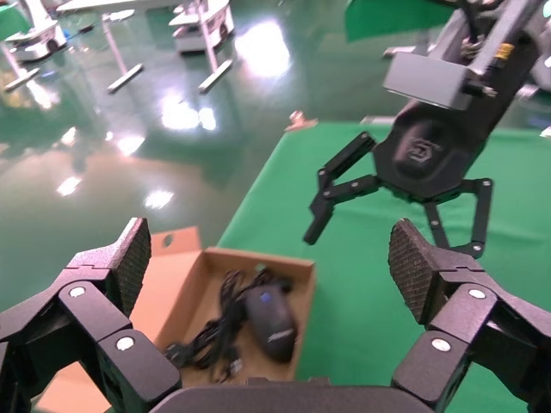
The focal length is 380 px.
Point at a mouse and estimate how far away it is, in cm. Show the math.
Pixel: (269, 316)
Opposite edges: (259, 286), (287, 361)
Apparent size = √((287 − 259)² + (361 − 286)²) = 80 px
Physical size ≈ 10.6 cm
Depth = focal length × physical size / apparent size = 380 × 10.6 / 80 = 50.4 cm
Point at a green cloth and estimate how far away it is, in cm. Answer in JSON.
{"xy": [546, 258], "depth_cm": 52.3}
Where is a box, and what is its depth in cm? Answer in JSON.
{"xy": [176, 305], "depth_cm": 54.7}
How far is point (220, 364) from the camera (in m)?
0.503
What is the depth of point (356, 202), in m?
0.676
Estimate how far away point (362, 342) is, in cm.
49.3
